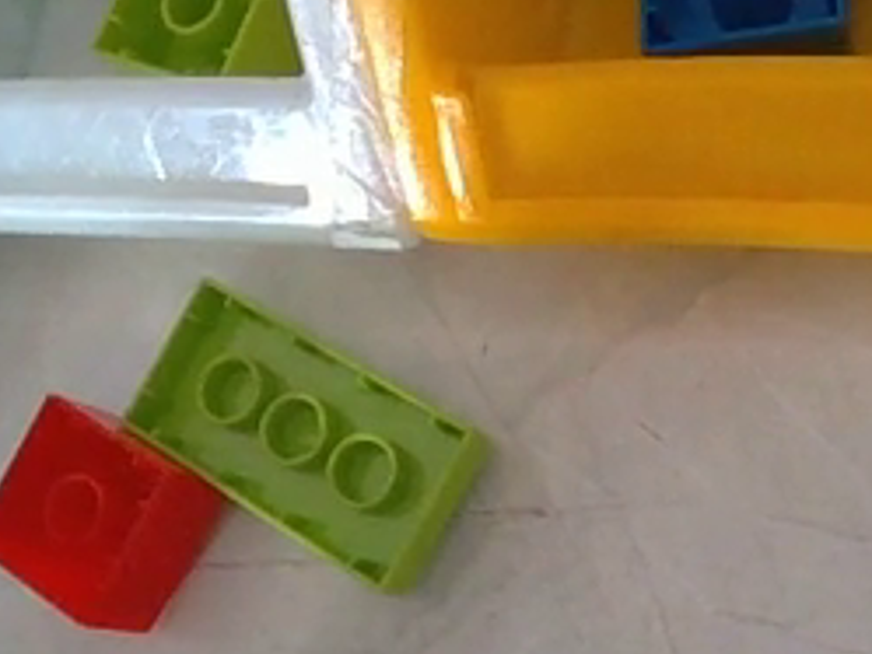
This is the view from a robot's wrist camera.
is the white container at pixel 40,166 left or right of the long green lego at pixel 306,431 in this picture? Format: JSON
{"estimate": "left"}
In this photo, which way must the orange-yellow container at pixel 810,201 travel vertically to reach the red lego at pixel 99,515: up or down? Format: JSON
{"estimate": "down"}
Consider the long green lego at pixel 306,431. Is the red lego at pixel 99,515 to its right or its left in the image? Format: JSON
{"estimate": "left"}
